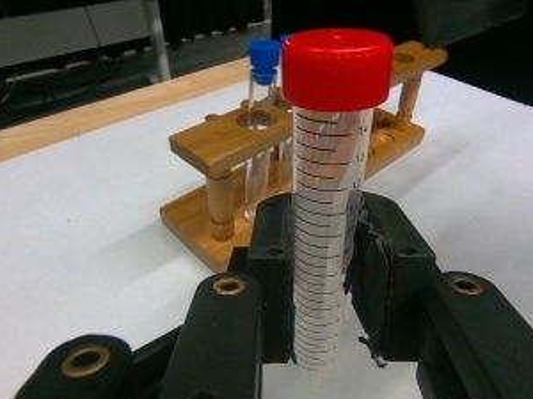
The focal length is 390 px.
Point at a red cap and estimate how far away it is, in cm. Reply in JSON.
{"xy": [336, 59], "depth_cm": 5.9}
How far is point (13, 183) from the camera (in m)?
0.302
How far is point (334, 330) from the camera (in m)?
0.103
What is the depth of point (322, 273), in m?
0.089
